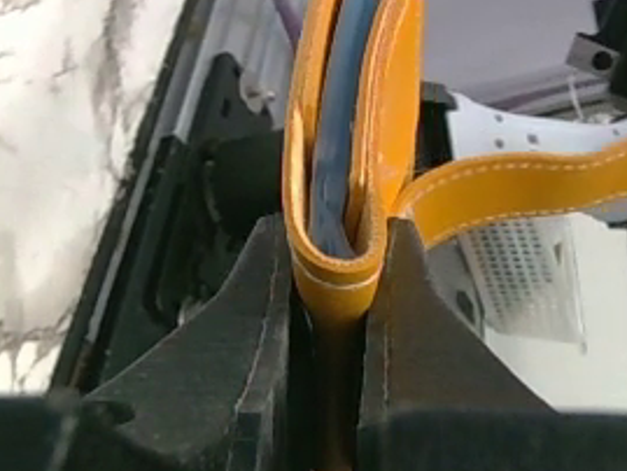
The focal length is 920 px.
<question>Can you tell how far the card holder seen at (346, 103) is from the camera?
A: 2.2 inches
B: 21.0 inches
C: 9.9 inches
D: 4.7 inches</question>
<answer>D</answer>
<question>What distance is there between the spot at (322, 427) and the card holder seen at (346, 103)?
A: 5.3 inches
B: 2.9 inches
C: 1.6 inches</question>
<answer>C</answer>
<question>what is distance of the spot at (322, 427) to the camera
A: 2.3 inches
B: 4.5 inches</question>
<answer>B</answer>
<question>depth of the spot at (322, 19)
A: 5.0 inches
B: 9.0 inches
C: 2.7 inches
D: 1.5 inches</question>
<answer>A</answer>
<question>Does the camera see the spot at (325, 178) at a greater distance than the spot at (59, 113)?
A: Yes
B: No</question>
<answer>B</answer>
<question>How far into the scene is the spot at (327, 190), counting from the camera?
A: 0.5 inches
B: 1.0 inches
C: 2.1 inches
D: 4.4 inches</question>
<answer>D</answer>
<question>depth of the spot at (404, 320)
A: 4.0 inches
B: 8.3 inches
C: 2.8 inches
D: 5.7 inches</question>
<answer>A</answer>
